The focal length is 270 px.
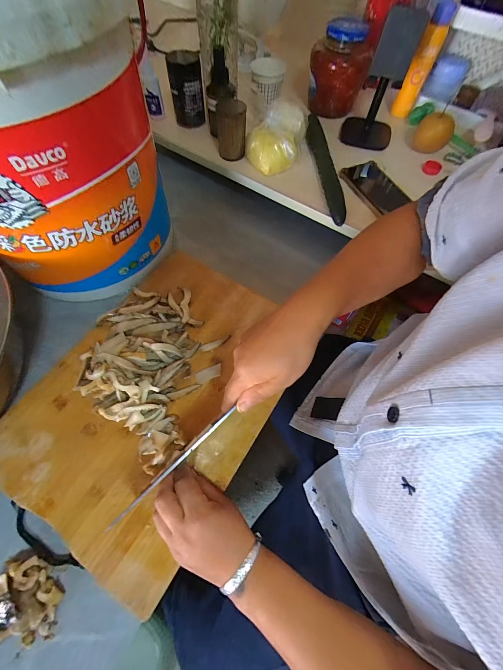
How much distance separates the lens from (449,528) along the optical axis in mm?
162

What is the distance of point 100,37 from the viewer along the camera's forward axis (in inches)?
9.11

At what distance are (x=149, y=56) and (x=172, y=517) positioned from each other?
76.6 centimetres

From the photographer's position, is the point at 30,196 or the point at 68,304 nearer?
the point at 30,196

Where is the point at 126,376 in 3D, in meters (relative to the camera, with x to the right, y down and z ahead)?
(-0.164, 0.055, 0.356)

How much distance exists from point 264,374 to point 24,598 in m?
0.334

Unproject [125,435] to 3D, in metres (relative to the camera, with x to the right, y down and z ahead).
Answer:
(-0.161, 0.128, 0.346)

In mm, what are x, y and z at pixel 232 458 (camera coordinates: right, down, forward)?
(-24, 154, 339)

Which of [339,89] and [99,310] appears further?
[339,89]

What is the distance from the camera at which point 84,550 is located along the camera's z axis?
0.292m

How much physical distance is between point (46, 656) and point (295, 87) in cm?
109.3

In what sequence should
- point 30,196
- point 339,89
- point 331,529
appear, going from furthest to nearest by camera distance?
point 339,89 → point 331,529 → point 30,196

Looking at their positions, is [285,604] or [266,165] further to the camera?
[266,165]

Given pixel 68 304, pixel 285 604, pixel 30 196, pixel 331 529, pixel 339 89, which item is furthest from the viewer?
pixel 339 89

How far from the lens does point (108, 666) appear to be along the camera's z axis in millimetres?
270

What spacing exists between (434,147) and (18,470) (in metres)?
0.880

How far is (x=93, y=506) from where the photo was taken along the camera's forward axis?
31.1 cm

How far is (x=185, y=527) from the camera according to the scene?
10.12 inches

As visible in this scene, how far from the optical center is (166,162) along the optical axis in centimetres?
62.5

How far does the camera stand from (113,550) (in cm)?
29.2

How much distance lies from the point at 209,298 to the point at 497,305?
1.172 feet

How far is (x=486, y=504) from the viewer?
6.08 inches
